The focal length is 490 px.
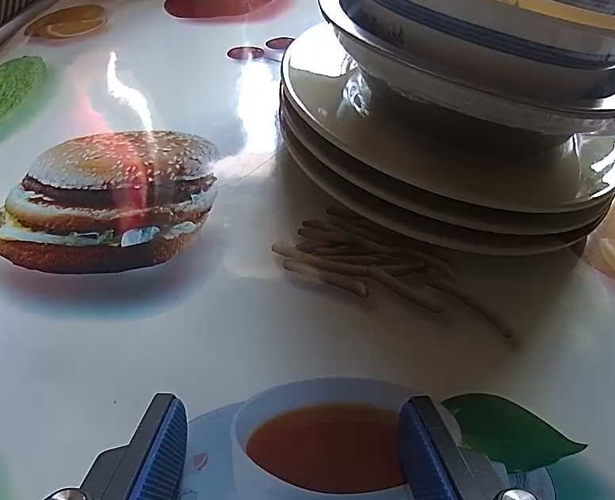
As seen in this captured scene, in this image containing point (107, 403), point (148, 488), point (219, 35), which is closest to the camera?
point (148, 488)

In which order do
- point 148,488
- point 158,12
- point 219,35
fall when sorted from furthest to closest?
point 158,12 → point 219,35 → point 148,488

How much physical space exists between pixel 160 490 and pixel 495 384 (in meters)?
0.097

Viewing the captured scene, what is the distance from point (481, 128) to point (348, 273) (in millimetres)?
66

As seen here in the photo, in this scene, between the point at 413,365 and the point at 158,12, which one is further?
the point at 158,12

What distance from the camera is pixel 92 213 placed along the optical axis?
17.4cm

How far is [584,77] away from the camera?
13.1 cm

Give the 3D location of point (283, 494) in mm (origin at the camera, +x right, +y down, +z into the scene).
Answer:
(-6, 61, 111)

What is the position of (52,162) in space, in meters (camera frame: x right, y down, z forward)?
(-0.114, -0.041, 0.196)

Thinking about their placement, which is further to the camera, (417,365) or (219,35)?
(219,35)

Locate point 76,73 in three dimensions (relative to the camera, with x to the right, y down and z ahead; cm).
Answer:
(-13.5, -10.6, 25.1)

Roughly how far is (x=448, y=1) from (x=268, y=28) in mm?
189

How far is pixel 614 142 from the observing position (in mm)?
170

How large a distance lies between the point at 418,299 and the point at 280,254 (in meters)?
0.048

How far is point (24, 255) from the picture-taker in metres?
0.160

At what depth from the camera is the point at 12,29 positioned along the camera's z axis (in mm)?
357

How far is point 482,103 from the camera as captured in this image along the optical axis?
134 mm

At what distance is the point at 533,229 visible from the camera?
143 millimetres

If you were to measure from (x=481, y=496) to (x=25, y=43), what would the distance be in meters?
0.371

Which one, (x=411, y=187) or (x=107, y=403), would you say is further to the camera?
(x=411, y=187)

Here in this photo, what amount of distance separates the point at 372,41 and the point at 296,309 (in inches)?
3.43

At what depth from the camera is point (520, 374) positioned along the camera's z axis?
0.441 ft

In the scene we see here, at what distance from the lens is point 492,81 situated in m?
0.137
